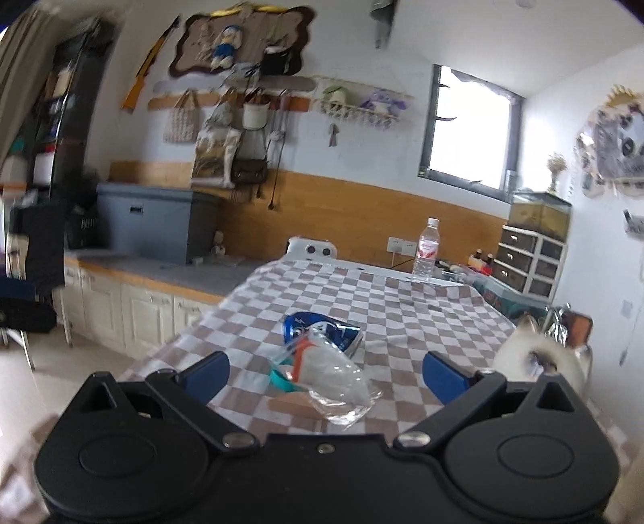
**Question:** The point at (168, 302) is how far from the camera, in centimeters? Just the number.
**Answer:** 125

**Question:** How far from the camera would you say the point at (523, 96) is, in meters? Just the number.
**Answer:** 1.42

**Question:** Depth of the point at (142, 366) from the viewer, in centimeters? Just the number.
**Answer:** 30

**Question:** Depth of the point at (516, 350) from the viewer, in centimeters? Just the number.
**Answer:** 36

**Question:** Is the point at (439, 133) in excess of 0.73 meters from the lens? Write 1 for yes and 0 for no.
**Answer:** 1

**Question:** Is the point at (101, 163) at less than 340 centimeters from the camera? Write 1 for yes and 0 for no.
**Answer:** 1

